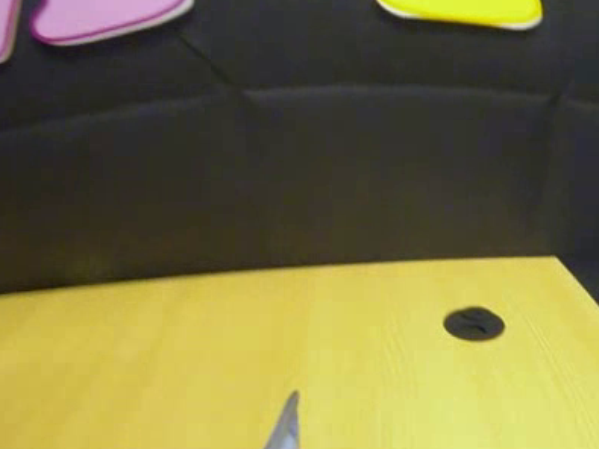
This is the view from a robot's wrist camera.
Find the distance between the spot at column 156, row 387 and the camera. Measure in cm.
About 36.4cm.
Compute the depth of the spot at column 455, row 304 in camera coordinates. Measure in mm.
That's 453mm.
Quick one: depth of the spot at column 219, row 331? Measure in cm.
Approximately 44.1cm.
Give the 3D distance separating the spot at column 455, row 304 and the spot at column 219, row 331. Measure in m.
Just about 0.232m.
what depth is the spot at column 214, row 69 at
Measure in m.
It's 0.428m away.
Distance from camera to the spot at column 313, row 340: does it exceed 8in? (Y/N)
Y.
